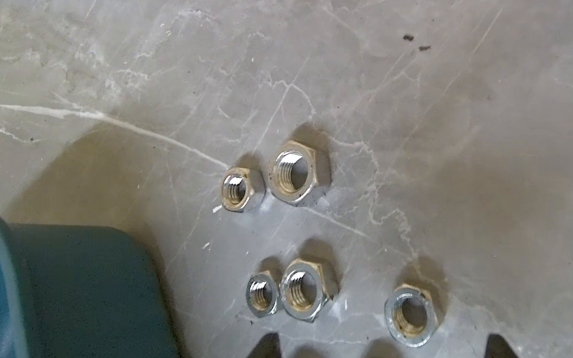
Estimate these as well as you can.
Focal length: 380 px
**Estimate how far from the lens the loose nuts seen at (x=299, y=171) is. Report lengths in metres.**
0.18 m

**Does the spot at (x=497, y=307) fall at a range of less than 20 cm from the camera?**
yes

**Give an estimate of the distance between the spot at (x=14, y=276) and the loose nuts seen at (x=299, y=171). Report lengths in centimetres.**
11 cm

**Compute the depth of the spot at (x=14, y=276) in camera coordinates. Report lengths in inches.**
6 in

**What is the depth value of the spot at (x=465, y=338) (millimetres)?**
132 mm

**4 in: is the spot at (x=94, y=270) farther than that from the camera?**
yes

